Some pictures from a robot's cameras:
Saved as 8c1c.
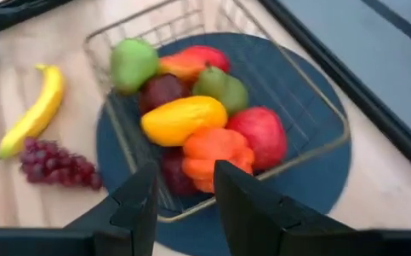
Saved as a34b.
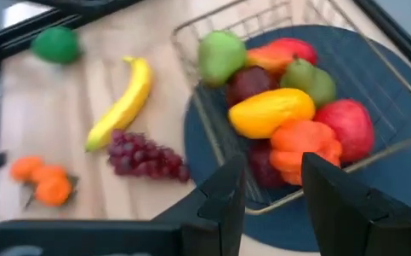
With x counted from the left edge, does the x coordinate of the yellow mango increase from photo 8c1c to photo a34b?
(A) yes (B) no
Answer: A
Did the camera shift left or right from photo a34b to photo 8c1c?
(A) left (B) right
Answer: B
